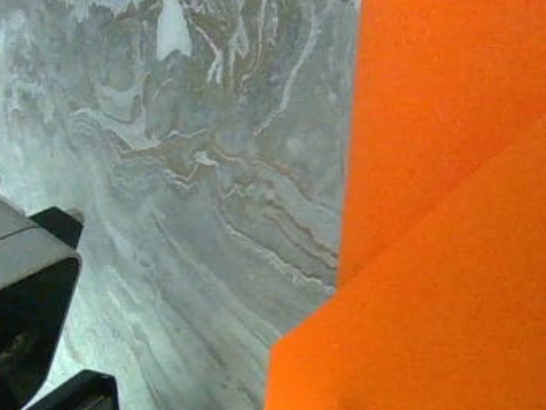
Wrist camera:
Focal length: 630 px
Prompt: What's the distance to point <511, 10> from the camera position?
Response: 77 millimeters.

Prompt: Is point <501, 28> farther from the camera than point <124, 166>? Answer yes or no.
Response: No.

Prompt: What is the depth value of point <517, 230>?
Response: 69 millimeters.

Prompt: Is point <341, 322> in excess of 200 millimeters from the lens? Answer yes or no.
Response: No.

